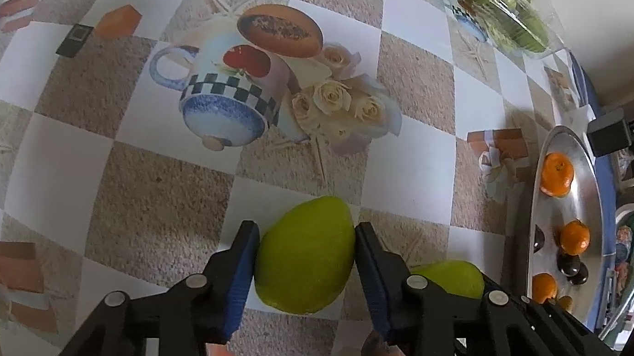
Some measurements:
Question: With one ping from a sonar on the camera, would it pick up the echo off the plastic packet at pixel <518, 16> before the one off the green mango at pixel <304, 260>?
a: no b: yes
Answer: a

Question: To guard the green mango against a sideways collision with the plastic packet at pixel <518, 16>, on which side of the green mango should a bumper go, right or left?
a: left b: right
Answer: b

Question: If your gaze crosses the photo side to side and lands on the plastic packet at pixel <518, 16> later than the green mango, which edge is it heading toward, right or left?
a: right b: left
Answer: a

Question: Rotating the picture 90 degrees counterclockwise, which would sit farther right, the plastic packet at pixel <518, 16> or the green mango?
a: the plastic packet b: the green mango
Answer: b

